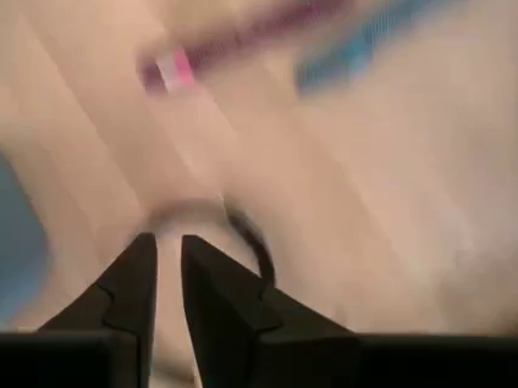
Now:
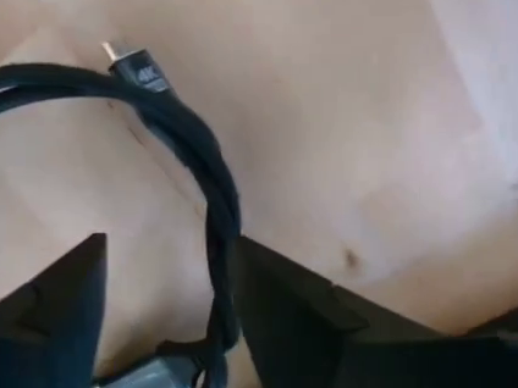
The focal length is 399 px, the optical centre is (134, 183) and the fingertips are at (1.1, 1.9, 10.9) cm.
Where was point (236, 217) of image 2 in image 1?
[272, 278]
